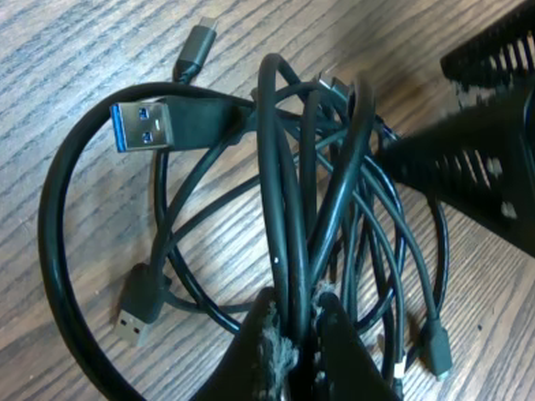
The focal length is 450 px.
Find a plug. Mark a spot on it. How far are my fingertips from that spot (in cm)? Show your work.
Where the fingertips would meet: at (302, 313), depth ~ 9.5 cm
Plug: at (143, 296), depth ~ 17.4 cm
Ahead = object depth - fingertip depth = 17.4 - 9.5 = 7.9 cm
Right of the fingertips ~ -6.3 cm
Down from the fingertips ~ 2.2 cm
Total distance = sqrt(ahead**2 + right**2 + down**2) = sqrt(7.9**2 + (-6.3)**2 + 2.2**2) = 10.3 cm
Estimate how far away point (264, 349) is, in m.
0.07
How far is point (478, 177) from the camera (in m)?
0.17
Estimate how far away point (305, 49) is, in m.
0.22
